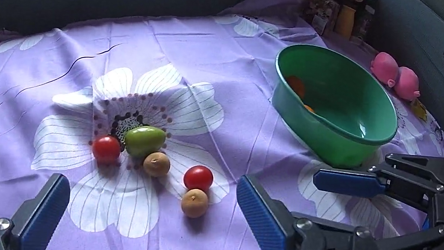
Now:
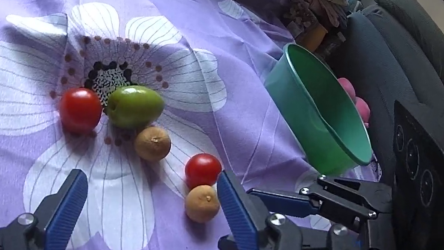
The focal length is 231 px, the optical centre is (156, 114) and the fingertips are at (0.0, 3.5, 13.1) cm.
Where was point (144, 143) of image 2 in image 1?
[147, 164]
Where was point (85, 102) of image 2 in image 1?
[107, 144]
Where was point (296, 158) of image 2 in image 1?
[292, 155]
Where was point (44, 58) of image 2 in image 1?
[81, 121]
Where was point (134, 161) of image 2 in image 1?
[146, 178]
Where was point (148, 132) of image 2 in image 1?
[150, 156]
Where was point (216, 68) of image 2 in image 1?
[212, 95]
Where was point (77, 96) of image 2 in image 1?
[102, 141]
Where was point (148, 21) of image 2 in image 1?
[157, 72]
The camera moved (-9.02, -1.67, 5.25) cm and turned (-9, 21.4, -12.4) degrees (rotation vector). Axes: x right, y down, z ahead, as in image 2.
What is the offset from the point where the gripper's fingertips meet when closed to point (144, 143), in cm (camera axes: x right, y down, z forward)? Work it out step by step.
Same point in image 1: (147, 164)
Lens distortion: small
With the camera's turn undone = (147, 164) rotated by (9, -21.4, 12.4) degrees = (49, 117)
Shift in x = 49 - 144 = -95 px
Pixels from centre = 49 - 156 = -107 px
Depth = (focal length × move right - pixels from centre × move ahead) / shift = (231 × (-9.02) - (-107) × 5.25) / (-95) = (-2083.62 - (-561.75)) / (-95) = -1521.87 / (-95) = 16.0 cm
Right of the camera = (x - centre x) × depth / focal length = (144 - 156) × 16.0 / 231 = -0.8 cm
Down from the camera = (y - centre y) × depth / focal length = (143 - 114) × 16.0 / 231 = 2.0 cm
Offset = (right, down, depth) - fingertips = (-0.8, 2.0, 16.0) - (0.0, 3.5, 13.1) = (-0.8, -1.5, 2.9) cm
Between the fingers? no
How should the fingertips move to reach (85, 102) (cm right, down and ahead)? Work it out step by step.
Same point in image 1: (107, 144)
Lens distortion: small
With the camera's turn undone = (107, 144) rotated by (9, -21.4, 12.4) degrees = (3, 86)
Shift in x = 3 - 85 = -82 px
Pixels from centre = 3 - 156 = -153 px
Depth = (focal length × move right - pixels from centre × move ahead) / shift = (231 × (-9.02) - (-153) × 5.25) / (-82) = (-2083.62 - (-803.25)) / (-82) = -1280.37 / (-82) = 15.6 cm
Right of the camera = (x - centre x) × depth / focal length = (85 - 156) × 15.6 / 231 = -4.8 cm
Down from the camera = (y - centre y) × depth / focal length = (102 - 114) × 15.6 / 231 = -0.8 cm
Offset = (right, down, depth) - fingertips = (-4.8, -0.8, 15.6) - (0.0, 3.5, 13.1) = (-4.8, -4.3, 2.5) cm
Between the fingers? no
